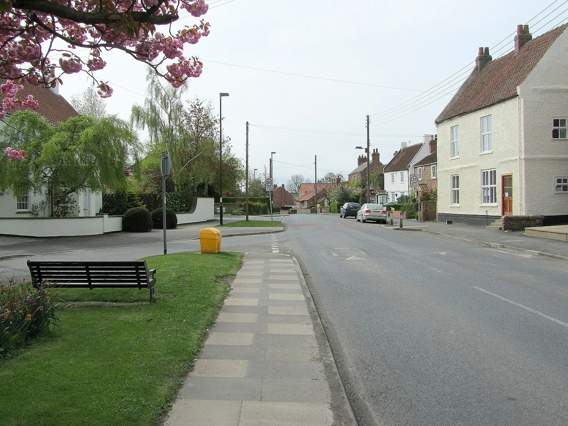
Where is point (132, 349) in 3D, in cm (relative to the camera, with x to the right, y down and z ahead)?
(-171, 154, 554)

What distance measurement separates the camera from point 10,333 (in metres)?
5.45

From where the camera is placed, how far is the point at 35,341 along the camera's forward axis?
581 cm

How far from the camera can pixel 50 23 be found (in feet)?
16.5

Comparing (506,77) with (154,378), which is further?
(506,77)

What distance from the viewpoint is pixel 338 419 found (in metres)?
4.20

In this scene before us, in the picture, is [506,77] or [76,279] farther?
[506,77]

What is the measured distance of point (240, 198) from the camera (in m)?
70.1

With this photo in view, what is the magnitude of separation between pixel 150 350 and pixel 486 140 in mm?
27099

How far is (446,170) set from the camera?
1299 inches

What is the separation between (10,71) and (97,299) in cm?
407

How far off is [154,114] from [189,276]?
108 ft

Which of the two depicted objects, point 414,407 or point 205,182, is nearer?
point 414,407

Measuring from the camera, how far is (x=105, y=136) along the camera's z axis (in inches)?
907

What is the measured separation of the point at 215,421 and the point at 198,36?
4065 millimetres

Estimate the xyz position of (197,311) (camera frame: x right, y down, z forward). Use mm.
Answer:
(-1330, 1517, 7596)

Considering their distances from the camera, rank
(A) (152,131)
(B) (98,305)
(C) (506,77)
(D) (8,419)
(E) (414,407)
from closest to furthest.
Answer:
1. (D) (8,419)
2. (E) (414,407)
3. (B) (98,305)
4. (C) (506,77)
5. (A) (152,131)

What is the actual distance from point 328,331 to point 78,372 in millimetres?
3572

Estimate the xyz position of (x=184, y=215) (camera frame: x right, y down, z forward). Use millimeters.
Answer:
(-7343, 185, 36333)

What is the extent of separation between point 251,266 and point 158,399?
9.36 m

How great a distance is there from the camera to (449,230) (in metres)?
25.7

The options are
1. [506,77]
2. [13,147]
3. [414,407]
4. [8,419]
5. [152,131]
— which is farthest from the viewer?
[152,131]

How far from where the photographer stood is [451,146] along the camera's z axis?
32.9 metres
